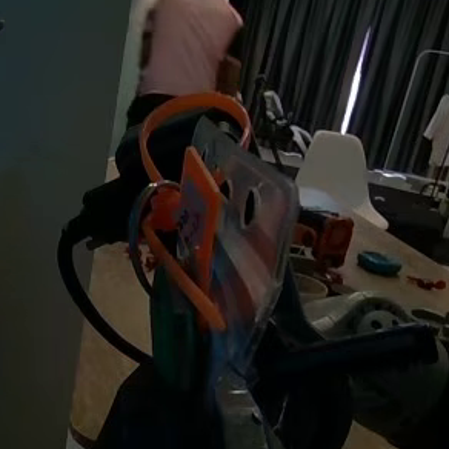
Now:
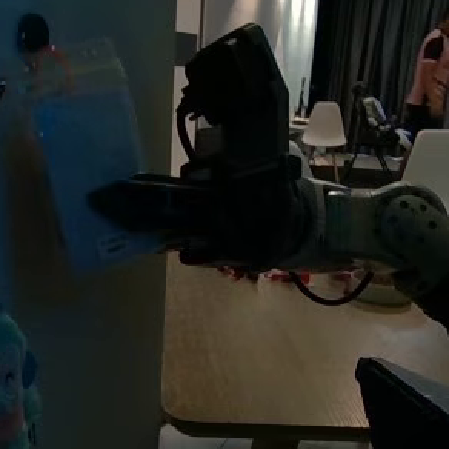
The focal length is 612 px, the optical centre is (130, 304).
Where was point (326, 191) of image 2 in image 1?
moved
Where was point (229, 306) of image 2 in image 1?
[140, 302]
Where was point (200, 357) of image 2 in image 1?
[109, 361]
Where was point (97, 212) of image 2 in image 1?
moved
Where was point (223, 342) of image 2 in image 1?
[134, 344]
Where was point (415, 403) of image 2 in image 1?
on the gripper
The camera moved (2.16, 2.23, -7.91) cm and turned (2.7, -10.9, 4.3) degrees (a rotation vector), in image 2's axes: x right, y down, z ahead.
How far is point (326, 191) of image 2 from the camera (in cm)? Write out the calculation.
Same point in image 1: it moved, so can't triangulate
Depth ≈ 39.8 cm
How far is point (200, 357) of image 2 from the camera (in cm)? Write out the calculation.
Same point in image 1: (109, 361)
Lens distortion: small
With the camera's turn undone = (109, 361) rotated by (-2.7, 10.9, -4.3) degrees = (232, 388)
Parallax in x = 232 − 200 = 32 px
Pixels from centre = 232 − 130 = 102 px
Depth = (focal length × move right − pixels from centre × move ahead) ÷ parallax = (612 × 2.16 − 102 × (-7.91)) ÷ 32 = (1321.92 − (-806.82)) ÷ 32 = 2128.74 ÷ 32 = 66.5 cm
